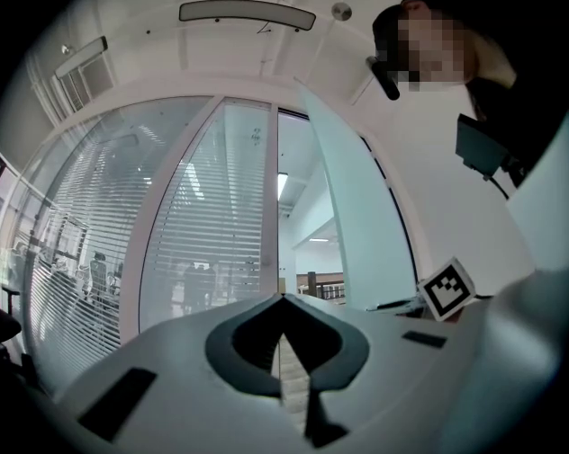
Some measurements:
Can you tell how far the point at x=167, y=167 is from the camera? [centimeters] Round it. 45 centimeters
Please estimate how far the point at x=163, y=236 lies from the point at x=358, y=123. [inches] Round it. 79 inches
